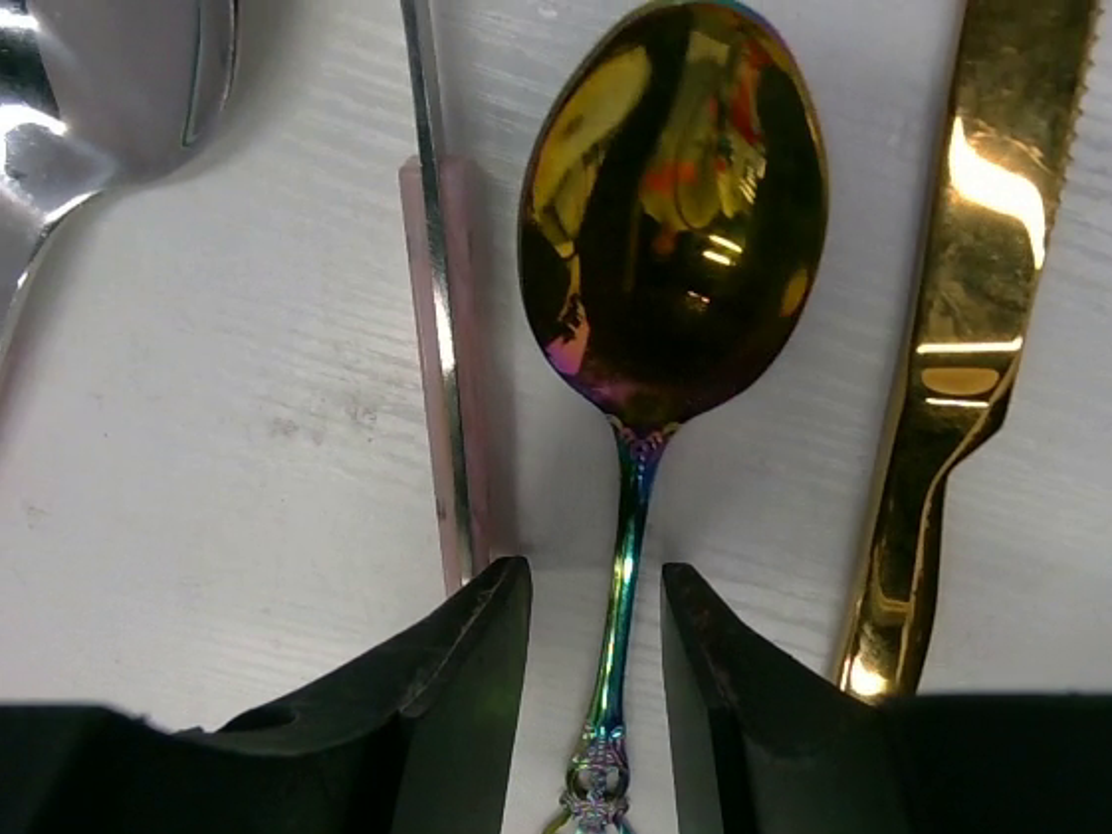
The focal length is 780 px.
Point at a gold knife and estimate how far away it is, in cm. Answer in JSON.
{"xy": [1023, 48], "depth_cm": 10.3}
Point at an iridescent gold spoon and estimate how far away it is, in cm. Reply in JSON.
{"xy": [676, 203], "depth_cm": 10.1}
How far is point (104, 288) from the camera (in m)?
0.129
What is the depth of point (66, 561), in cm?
16.0
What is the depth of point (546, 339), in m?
0.114
